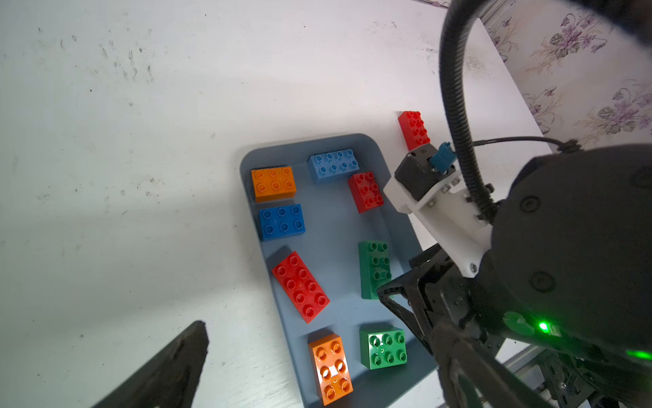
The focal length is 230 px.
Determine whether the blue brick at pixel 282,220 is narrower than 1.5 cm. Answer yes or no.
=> No
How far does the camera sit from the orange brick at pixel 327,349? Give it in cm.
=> Approx. 23.2 cm
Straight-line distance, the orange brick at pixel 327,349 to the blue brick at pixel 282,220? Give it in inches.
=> Approx. 5.2 in
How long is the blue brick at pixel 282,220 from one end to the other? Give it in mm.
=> Approx. 48 mm
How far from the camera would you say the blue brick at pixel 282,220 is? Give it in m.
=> Approx. 0.258 m
